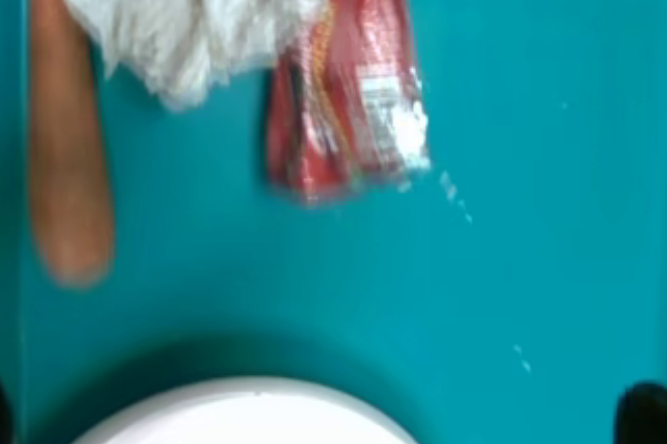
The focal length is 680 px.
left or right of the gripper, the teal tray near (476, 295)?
Easy: right.
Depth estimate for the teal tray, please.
Looks like 28.4cm.
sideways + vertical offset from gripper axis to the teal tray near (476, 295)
It's 6.8cm right and 10.0cm down.
